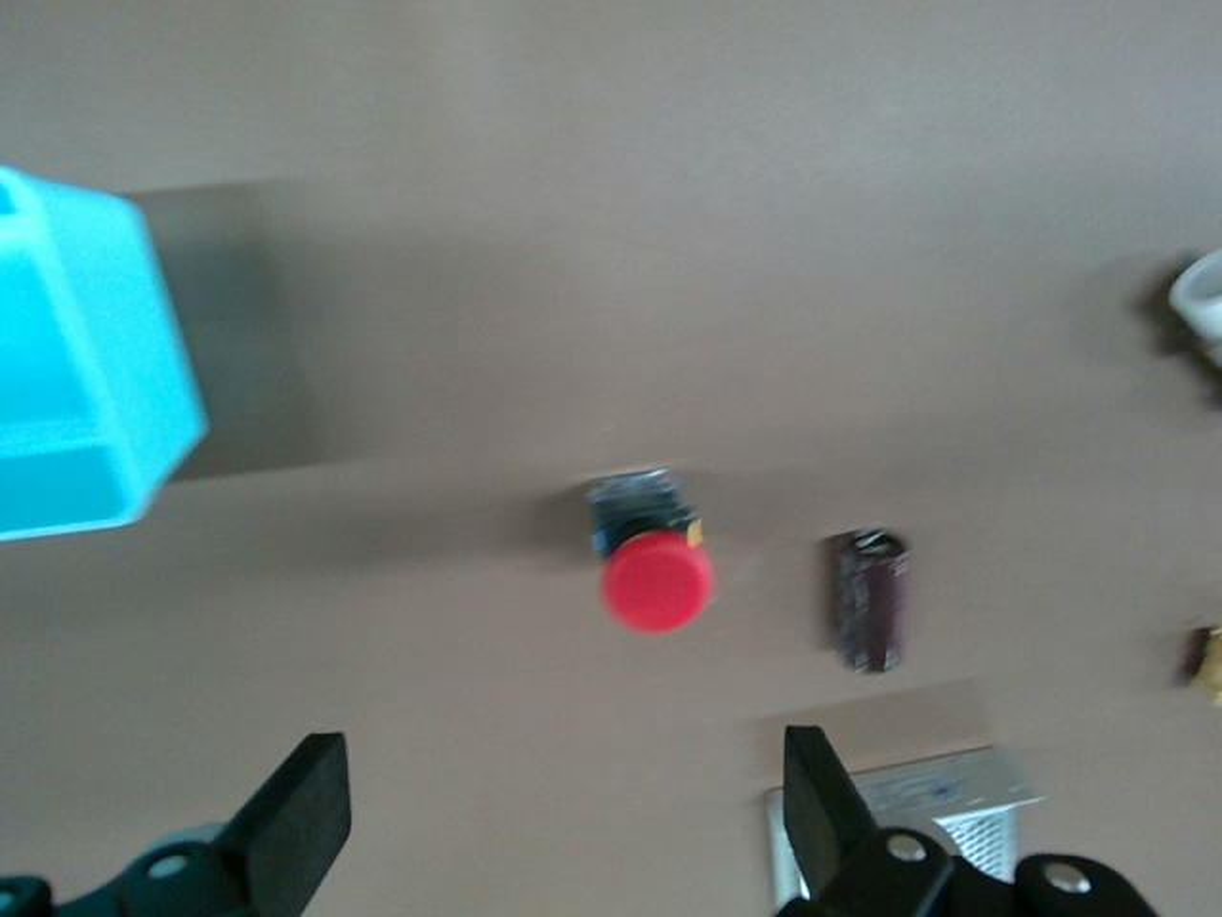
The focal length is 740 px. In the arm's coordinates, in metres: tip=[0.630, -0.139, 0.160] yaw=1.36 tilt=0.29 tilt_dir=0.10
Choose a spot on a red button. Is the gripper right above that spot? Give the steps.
Red button: pixel (659, 577)
Where the gripper would land: (556, 474)
Error right in the image: about 0.034 m
Error up in the image: about -0.010 m
Image right, in the arm's axes = (cos(yaw), sin(yaw)) = (cos(1.36), sin(1.36)) = (0.209, 0.978)
Image up, in the arm's axes = (-sin(yaw), cos(yaw)) = (-0.978, 0.209)
Move = error right * image right + error up * image up = 0.034 * (0.209, 0.978) + (-0.010) * (-0.978, 0.209) = (0.017, 0.031) m
New position = tip + move = (0.630, -0.139) + (0.017, 0.031) = (0.647, -0.108) m
Length of the move = sqrt(0.017^2 + 0.031^2) = 0.035 m
Lined up (within 0.02 m)? 0.035 >= 0.02, so no
